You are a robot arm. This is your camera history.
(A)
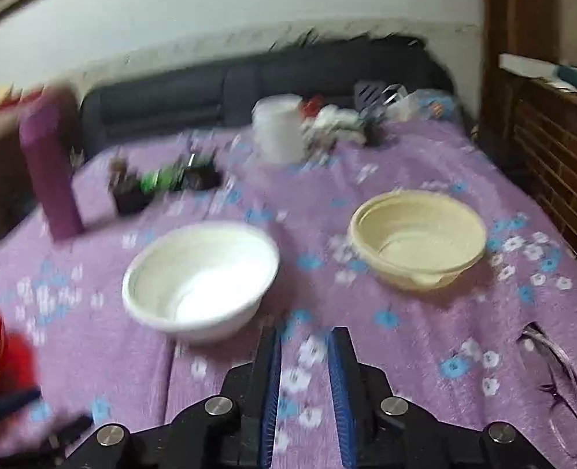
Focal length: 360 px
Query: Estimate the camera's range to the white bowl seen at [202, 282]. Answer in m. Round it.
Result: about 0.4 m
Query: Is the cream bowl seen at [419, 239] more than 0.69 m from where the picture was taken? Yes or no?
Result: no
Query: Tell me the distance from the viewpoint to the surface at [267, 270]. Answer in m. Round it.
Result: about 0.3 m
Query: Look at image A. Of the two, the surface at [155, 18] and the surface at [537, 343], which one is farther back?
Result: the surface at [155, 18]
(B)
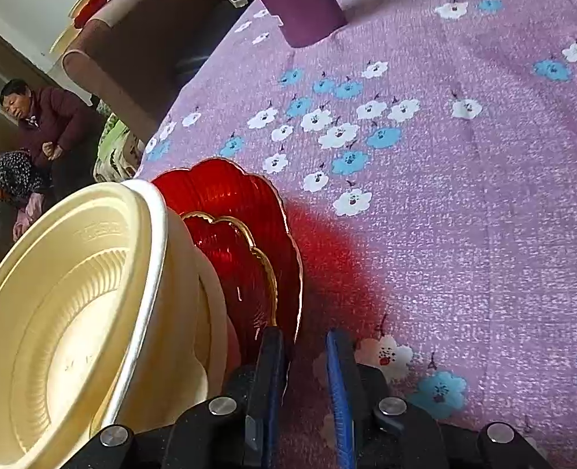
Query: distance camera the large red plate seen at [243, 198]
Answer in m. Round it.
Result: about 0.2 m
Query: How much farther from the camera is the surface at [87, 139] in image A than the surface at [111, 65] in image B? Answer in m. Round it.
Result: 0.5 m
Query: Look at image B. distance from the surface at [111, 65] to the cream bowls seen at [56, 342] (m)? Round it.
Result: about 1.2 m
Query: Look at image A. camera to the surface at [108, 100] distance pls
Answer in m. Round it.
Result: about 1.6 m
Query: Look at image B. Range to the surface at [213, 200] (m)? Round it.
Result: about 0.2 m
